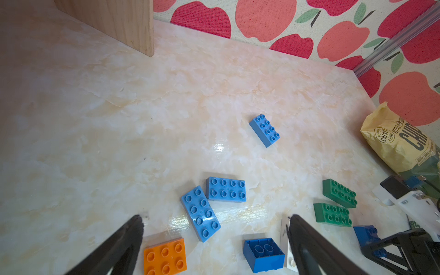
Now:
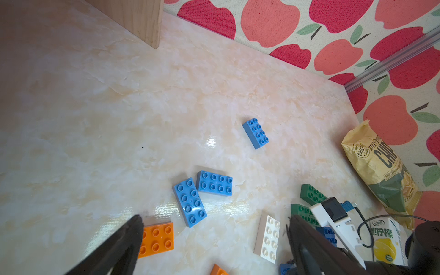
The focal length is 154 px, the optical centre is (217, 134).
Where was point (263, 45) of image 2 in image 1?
[261, 39]
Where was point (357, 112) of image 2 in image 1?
[371, 96]
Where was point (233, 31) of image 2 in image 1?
[228, 30]
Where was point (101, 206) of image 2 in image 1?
[104, 227]
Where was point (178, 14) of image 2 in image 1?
[171, 21]
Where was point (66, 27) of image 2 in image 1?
[59, 47]
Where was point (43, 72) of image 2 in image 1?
[38, 93]
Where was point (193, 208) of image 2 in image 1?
[205, 220]
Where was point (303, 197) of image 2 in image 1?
[327, 194]
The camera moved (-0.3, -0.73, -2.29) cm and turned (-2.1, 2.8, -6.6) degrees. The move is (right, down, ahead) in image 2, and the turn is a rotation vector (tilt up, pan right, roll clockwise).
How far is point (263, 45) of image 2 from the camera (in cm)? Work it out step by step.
In image 1: (261, 39)
Lens distortion: small, but non-square pixels can throw off triangulation
Depth by eye ≈ 54.4 cm
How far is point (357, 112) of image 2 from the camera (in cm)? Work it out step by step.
In image 1: (371, 96)
Lens distortion: small
Corrected for the turn = (371, 96) rotated by (2.1, -2.8, 6.6) degrees = (361, 109)
Parallax in x = 361 − 357 = 4 px, too small to triangulate
Depth by eye ≈ 70.1 cm
